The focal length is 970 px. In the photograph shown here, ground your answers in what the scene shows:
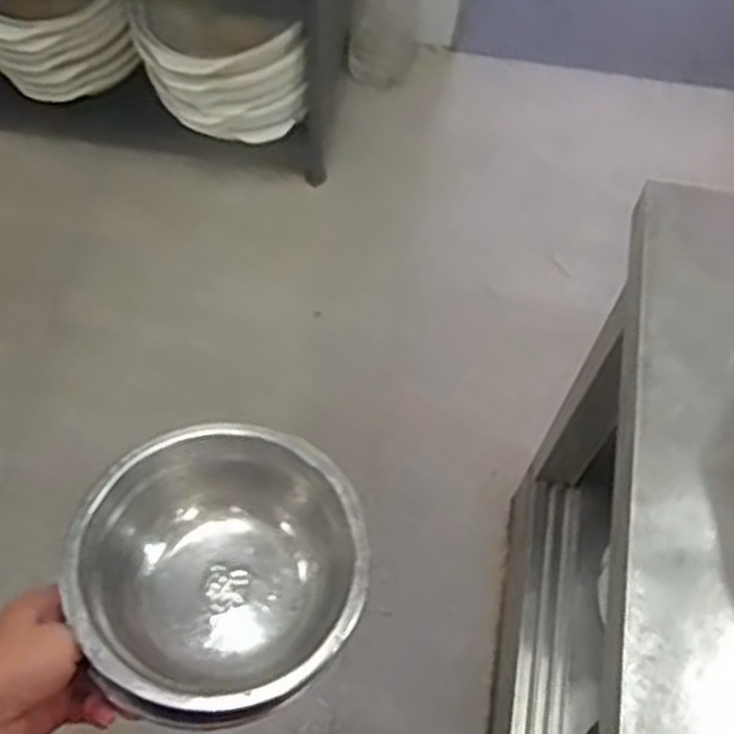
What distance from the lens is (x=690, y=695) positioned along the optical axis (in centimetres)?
70.6

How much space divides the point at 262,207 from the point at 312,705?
940mm

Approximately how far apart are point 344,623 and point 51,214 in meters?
1.503

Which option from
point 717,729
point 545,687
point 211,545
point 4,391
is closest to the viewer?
point 211,545

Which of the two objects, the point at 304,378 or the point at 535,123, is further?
the point at 535,123

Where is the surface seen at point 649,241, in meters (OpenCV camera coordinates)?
(0.252, -0.111, 0.875)

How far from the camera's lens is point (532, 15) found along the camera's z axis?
2.081 m

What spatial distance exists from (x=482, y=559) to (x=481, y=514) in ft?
0.258

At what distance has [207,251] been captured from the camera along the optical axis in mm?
1881

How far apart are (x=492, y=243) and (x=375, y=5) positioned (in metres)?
0.505

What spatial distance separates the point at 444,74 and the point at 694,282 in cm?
131.9

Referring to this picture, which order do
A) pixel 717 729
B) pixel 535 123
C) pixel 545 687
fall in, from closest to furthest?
pixel 717 729 → pixel 545 687 → pixel 535 123

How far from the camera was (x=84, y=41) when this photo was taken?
1728 millimetres

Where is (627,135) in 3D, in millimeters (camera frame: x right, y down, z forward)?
(522, -462, 1986)

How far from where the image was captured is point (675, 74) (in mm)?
2085

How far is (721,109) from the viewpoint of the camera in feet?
6.678

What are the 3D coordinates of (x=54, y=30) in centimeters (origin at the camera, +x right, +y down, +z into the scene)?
(-54.0, -57.9, 172.5)

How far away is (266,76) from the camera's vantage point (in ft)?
5.432

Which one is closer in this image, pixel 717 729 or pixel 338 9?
pixel 717 729

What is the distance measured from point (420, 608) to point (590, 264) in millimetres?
720

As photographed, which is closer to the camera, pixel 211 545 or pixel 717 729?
pixel 211 545

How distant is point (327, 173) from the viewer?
191.5 centimetres

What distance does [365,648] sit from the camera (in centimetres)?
153.8
